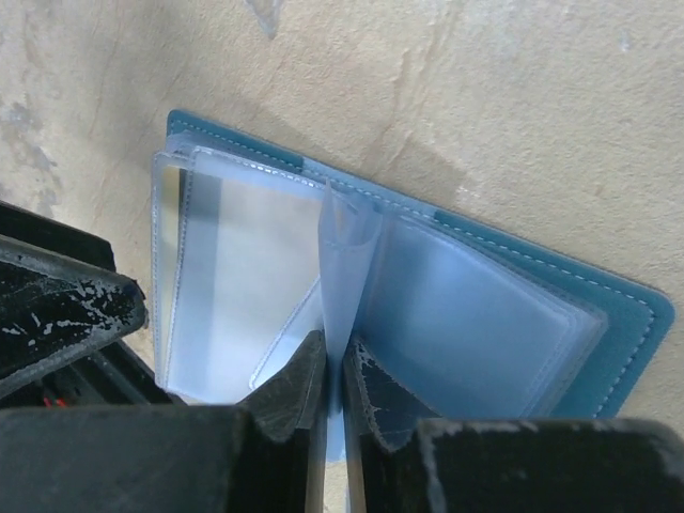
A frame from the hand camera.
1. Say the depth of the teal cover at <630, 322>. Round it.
Depth: 4 inches.
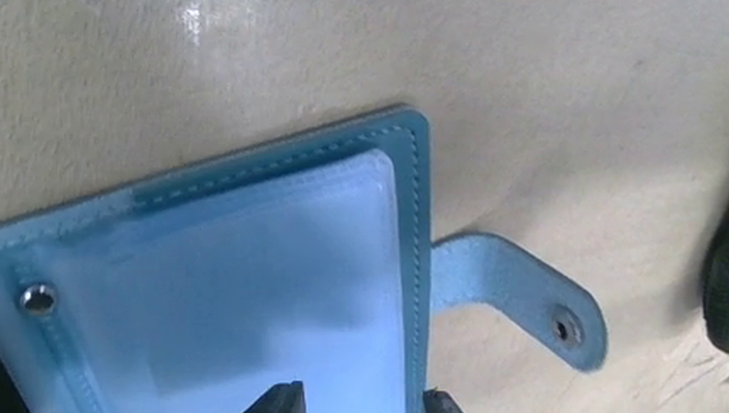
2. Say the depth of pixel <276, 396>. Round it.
Depth: 5 inches.
